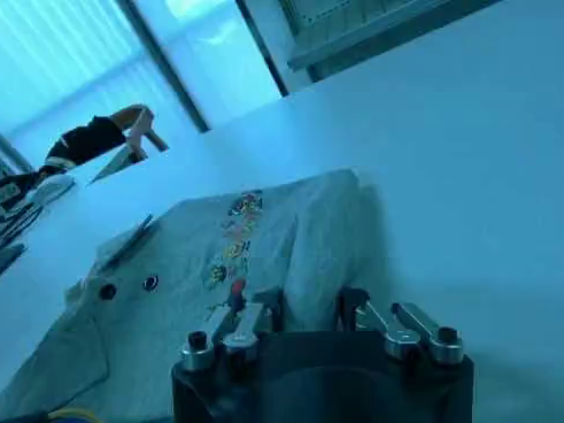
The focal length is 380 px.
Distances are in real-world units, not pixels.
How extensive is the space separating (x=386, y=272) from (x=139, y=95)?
5.245 feet

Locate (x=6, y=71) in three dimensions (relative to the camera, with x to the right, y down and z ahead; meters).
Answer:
(-1.081, -0.547, 1.547)

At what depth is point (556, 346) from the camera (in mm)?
137

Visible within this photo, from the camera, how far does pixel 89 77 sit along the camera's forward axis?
61.21 inches

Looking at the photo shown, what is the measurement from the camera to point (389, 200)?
0.25 metres

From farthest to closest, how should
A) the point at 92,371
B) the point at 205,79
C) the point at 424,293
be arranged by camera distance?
the point at 205,79 > the point at 92,371 > the point at 424,293

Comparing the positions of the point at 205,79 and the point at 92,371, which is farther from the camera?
the point at 205,79

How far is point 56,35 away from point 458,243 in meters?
1.75

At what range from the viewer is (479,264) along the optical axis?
0.18 meters

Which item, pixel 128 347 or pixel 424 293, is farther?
pixel 128 347

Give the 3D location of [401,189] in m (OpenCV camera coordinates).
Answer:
(0.081, -0.015, 0.254)

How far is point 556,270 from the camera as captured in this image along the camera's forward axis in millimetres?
160

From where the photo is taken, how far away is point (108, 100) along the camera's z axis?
1.59 meters

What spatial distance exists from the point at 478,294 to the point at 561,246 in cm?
4.4

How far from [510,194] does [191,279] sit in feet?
0.70

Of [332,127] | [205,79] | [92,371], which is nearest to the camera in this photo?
[92,371]

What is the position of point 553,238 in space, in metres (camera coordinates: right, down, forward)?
(0.128, 0.013, 0.172)

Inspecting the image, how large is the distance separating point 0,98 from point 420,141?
1838mm

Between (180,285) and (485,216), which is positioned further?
(180,285)

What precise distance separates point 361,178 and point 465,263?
11.8 cm

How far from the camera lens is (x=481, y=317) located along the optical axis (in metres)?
0.16

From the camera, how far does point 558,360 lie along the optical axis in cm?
13.3

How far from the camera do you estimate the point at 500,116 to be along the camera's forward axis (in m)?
0.26
